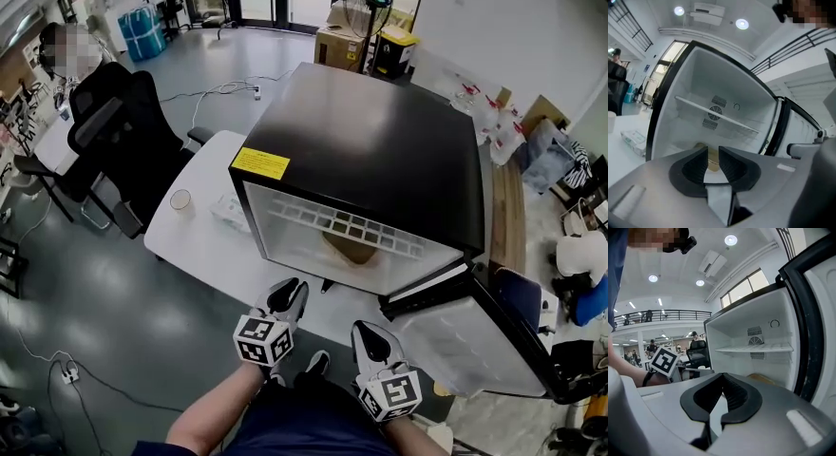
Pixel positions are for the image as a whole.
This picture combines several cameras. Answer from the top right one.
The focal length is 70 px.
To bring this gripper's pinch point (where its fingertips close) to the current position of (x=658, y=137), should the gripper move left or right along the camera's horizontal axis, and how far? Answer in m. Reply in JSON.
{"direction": "left", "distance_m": 0.163}

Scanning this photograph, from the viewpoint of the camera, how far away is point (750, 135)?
12.65 inches

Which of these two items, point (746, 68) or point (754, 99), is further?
point (754, 99)

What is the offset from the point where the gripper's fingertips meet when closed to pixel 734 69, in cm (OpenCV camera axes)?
(5.1, -19.4, 8.2)

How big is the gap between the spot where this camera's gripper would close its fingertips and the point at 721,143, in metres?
0.344

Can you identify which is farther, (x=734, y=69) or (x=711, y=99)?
(x=711, y=99)

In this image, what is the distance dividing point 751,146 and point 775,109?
198mm

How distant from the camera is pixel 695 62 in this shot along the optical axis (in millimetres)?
181

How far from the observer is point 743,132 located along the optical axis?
14.87 inches

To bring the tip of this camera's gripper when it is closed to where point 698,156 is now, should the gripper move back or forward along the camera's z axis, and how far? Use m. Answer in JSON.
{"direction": "back", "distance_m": 0.031}

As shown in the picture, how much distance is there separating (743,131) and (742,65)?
0.320 m

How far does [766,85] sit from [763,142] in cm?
23.2

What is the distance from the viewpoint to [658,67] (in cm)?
208.1

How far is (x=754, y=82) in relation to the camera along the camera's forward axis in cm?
21.6

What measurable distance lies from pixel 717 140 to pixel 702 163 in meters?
0.336

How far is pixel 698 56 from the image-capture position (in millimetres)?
162

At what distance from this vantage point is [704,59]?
0.571ft

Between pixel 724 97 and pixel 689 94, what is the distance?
195 mm

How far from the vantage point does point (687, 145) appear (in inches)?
13.20

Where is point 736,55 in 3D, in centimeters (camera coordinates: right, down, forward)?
(82.8, -299.4, 284.1)

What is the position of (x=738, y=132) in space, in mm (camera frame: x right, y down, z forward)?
(103, 112, 414)

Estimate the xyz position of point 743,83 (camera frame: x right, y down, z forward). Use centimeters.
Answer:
(8.3, -11.9, 24.6)

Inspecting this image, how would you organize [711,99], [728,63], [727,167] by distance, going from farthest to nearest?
[711,99] > [728,63] > [727,167]

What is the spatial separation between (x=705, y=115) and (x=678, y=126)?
160mm

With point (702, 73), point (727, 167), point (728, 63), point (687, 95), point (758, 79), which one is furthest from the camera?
point (687, 95)

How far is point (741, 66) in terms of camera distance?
189 millimetres
